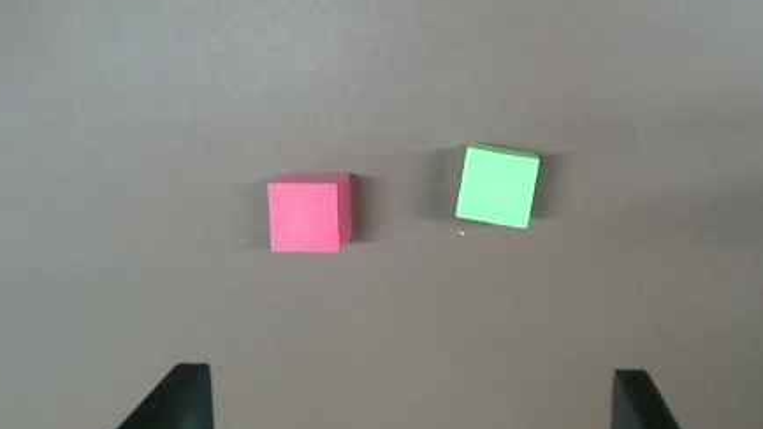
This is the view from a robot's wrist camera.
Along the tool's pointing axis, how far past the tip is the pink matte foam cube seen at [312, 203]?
roughly 0.407 m
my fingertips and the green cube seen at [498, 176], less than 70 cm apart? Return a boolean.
true
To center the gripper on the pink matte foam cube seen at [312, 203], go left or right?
left
